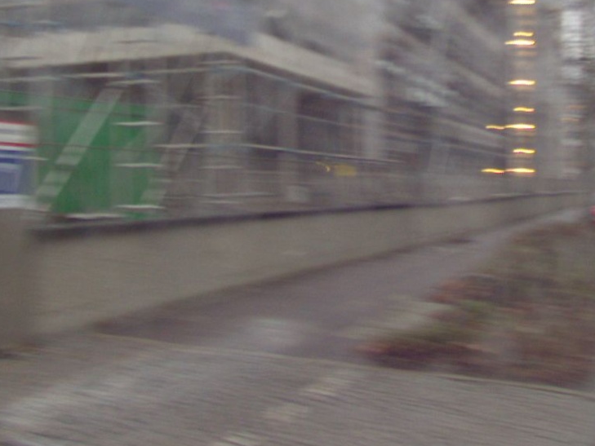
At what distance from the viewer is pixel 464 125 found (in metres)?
59.1

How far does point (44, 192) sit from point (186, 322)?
73.7 inches

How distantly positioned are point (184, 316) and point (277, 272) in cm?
316

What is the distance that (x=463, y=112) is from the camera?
54019 millimetres

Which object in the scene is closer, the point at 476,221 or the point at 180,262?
the point at 180,262

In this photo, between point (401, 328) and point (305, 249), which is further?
point (305, 249)

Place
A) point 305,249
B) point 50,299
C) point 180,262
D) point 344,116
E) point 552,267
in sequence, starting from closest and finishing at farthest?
point 50,299 < point 180,262 < point 552,267 < point 305,249 < point 344,116

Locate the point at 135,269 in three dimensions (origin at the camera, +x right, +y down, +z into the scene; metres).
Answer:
(-1.67, 0.47, 8.67)

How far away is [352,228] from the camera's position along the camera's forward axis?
14413 mm

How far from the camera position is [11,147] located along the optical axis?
22.7 feet

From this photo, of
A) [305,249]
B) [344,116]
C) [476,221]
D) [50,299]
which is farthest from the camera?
[344,116]

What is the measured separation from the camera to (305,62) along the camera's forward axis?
27730 mm

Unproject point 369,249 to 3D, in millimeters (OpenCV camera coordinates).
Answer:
(1385, 486, 15287)

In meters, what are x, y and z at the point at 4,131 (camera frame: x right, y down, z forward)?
(-2.38, -0.73, 6.86)

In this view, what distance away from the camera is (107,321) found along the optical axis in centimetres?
829

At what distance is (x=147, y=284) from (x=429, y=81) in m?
39.1

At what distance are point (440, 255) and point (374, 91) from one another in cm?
1924

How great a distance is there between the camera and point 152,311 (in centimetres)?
889

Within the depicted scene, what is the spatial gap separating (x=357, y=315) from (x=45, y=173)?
11.5ft

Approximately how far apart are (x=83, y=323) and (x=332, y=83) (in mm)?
22941

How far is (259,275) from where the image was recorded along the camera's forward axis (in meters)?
11.2

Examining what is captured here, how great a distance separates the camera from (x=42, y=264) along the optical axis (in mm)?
7398

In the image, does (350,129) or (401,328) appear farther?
(350,129)
